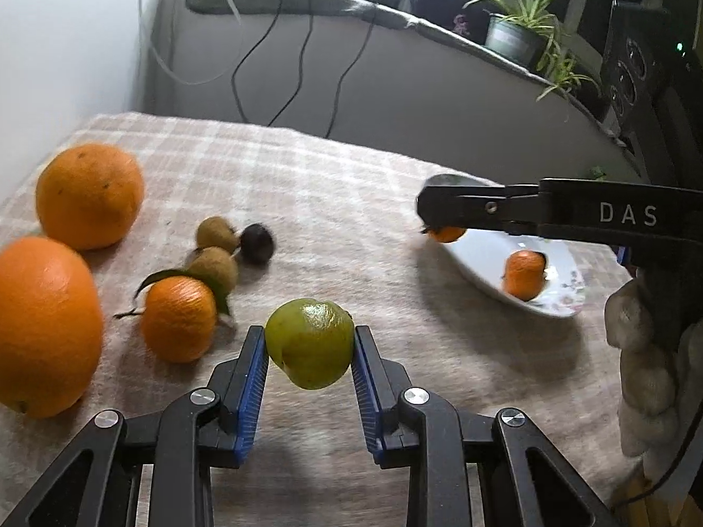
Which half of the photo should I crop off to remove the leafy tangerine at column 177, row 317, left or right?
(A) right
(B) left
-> B
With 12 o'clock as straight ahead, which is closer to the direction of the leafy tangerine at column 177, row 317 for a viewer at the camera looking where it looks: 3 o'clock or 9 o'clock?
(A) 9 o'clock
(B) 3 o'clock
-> A
